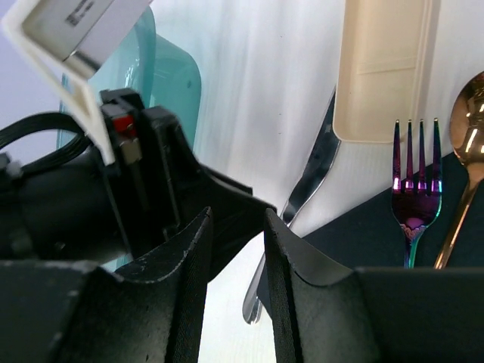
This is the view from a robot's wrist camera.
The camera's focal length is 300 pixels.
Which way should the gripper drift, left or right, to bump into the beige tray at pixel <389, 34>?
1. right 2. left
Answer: 1
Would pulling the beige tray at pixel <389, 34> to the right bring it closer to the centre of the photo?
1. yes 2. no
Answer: 2
